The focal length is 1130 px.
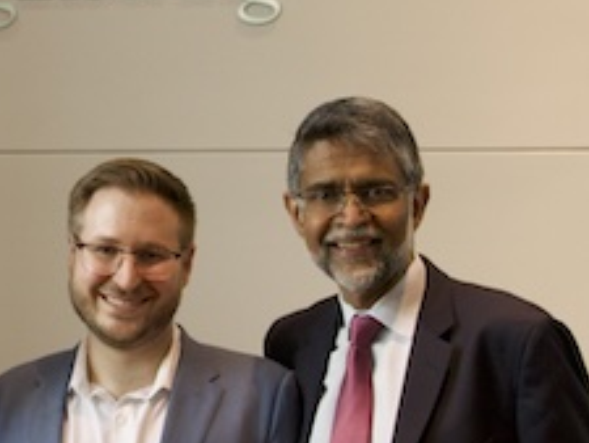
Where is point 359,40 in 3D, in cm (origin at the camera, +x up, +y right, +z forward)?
(50, 18, 316)

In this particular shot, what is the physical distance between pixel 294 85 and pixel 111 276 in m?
1.41

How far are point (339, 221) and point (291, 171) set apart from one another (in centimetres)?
14

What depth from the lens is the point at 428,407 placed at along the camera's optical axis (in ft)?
6.36

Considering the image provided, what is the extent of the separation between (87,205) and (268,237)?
4.18ft

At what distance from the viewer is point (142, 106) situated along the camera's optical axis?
3.13 meters

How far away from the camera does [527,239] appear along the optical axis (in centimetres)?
320

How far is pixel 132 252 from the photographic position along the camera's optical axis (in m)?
1.86

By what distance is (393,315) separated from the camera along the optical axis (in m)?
2.05

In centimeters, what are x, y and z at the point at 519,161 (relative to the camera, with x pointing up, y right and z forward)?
(17, 60, 319)

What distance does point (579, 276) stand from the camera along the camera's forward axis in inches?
127

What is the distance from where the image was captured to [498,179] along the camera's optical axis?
3188 millimetres

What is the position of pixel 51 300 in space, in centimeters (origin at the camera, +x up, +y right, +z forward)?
(-22, -68, 312)

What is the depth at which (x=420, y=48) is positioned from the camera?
3168 millimetres

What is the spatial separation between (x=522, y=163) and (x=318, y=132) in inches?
52.3

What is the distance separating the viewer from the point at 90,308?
6.16 ft

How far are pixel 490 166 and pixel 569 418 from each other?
4.40ft

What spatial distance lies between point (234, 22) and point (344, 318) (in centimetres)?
125
